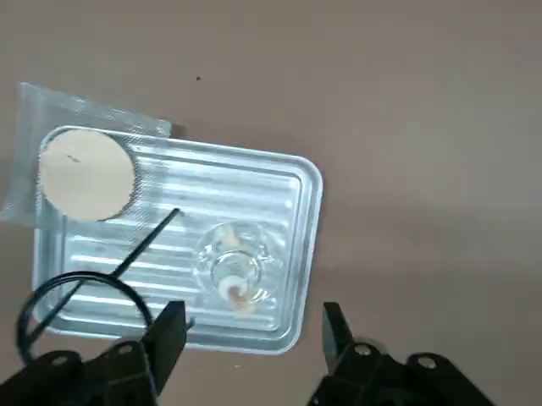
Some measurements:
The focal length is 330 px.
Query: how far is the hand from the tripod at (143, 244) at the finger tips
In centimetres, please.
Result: 19.9 centimetres
